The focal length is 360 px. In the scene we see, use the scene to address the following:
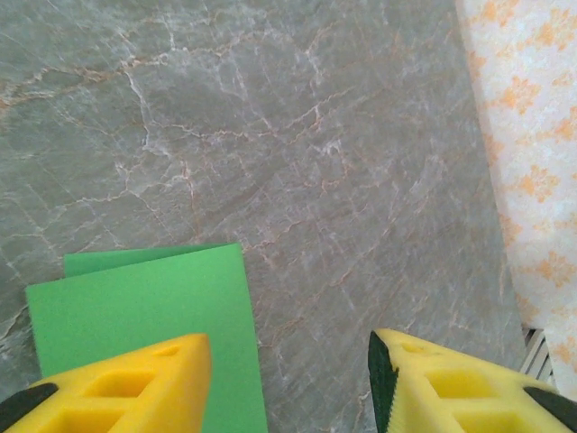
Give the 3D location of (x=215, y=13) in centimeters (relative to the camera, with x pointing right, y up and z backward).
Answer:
(-4.2, 12.6, -21.8)

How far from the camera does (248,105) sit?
22.7 cm

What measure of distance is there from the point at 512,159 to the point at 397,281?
0.41 metres

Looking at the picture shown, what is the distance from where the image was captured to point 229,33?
0.731ft

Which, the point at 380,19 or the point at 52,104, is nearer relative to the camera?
the point at 52,104

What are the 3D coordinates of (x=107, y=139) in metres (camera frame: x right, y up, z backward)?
(-0.083, 0.037, -0.166)

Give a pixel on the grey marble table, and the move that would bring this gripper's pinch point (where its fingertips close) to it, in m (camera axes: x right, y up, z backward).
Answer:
(297, 135), offset (0.009, 0.093, -0.160)

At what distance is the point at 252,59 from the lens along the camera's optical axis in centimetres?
23.4

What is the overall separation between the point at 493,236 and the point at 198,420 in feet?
1.70

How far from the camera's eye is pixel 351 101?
30.3 centimetres

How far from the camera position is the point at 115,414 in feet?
0.19

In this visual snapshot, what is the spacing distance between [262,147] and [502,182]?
532mm

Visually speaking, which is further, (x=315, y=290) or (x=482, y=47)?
(x=482, y=47)

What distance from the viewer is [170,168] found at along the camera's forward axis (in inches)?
7.32

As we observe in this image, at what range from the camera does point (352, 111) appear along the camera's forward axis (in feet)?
0.99

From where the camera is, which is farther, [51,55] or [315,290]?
[315,290]

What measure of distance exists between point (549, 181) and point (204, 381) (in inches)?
25.16

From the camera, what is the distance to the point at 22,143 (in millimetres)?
144
